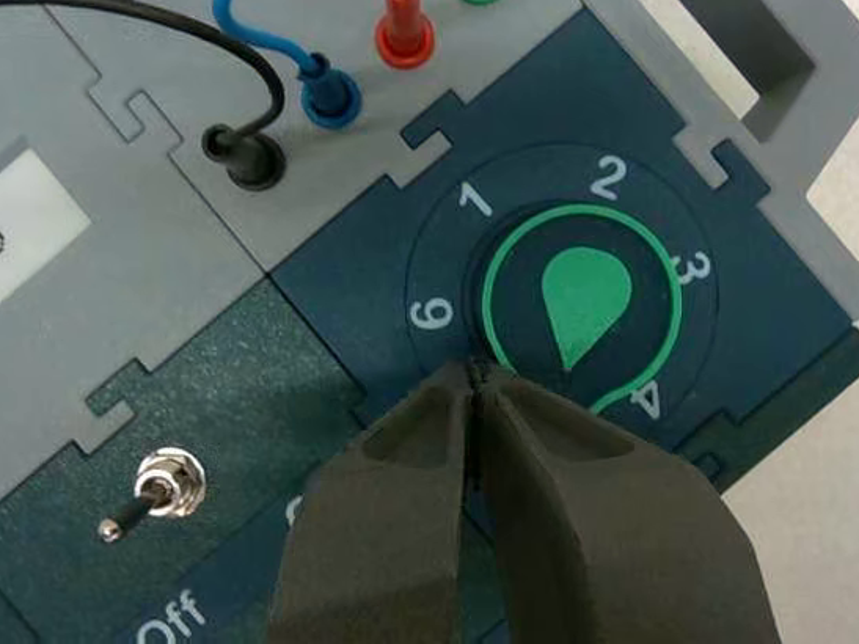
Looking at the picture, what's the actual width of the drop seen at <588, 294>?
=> The width across the drop seen at <588, 294> works out to 1.7 cm.
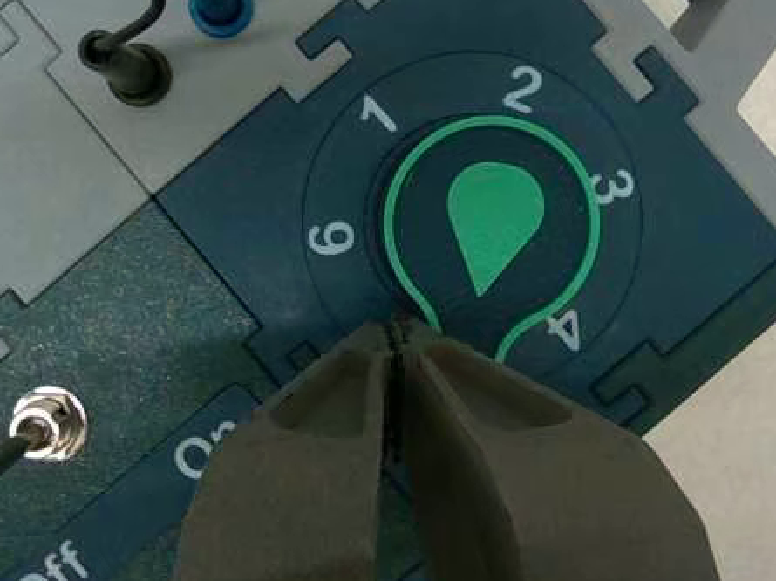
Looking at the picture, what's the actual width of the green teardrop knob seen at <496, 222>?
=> The width across the green teardrop knob seen at <496, 222> works out to 4.0 cm.
